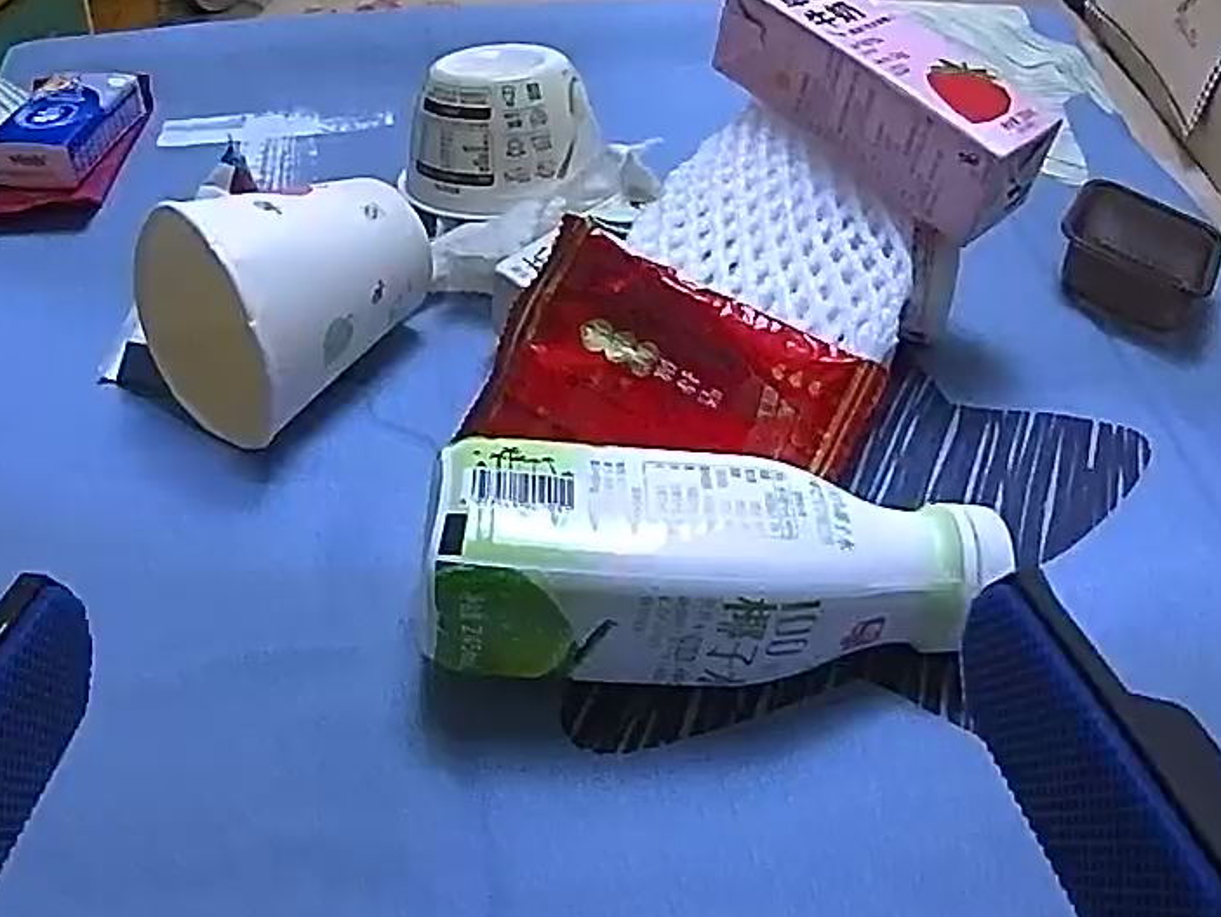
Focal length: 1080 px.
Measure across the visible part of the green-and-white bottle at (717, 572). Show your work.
Real size ≈ 5.9 cm
Endpoints: (710, 687), (725, 456)
Apparent size = √((725 - 710)² + (687 - 456)²) = 231 px
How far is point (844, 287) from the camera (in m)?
0.327
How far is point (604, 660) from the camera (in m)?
0.254
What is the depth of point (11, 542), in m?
0.311
